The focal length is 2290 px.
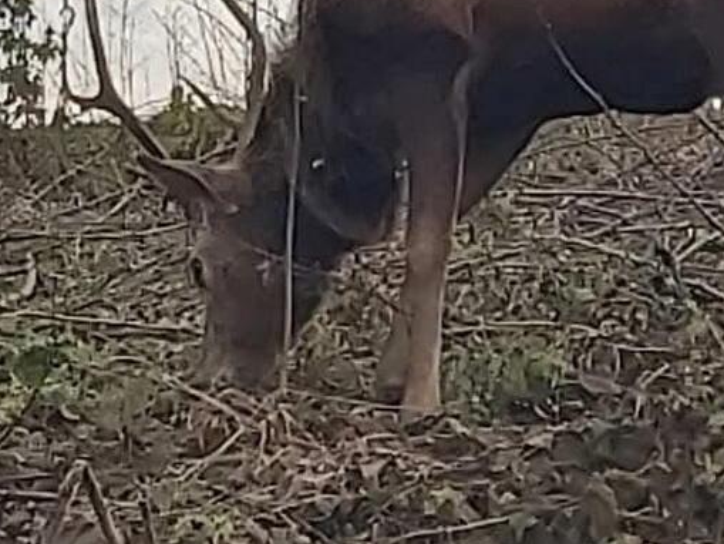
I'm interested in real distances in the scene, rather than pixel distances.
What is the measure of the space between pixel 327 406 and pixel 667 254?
1.19 m

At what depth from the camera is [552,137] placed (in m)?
11.9

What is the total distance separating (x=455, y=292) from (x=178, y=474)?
281 centimetres

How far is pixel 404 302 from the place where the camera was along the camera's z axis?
7.75m

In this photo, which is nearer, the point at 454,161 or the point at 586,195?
the point at 454,161

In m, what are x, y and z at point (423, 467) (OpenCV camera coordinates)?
(0.16, 0.52, 6.14)

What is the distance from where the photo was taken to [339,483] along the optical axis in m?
5.98

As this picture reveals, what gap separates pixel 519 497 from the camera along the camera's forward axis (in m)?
5.75

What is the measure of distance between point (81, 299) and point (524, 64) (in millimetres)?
2457

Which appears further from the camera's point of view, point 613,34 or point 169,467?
point 613,34

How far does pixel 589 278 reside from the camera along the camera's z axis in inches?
331

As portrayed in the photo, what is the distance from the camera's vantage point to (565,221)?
9517 millimetres

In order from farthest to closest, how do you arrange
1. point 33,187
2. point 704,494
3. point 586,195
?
point 33,187
point 586,195
point 704,494

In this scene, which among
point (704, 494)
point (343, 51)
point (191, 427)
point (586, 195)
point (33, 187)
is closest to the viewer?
point (704, 494)

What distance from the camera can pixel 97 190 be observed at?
1212cm

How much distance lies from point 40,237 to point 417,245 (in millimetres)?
2979

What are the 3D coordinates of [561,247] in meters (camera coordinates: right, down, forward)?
(0.76, -0.10, 8.81)

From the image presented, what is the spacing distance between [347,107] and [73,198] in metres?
4.10

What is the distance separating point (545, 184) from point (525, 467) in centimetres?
446

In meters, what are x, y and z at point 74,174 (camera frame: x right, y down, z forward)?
(-1.55, -0.52, 12.33)

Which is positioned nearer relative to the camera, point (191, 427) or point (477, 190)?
point (191, 427)

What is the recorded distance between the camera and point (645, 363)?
7203 millimetres

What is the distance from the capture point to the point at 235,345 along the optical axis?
27.3 ft
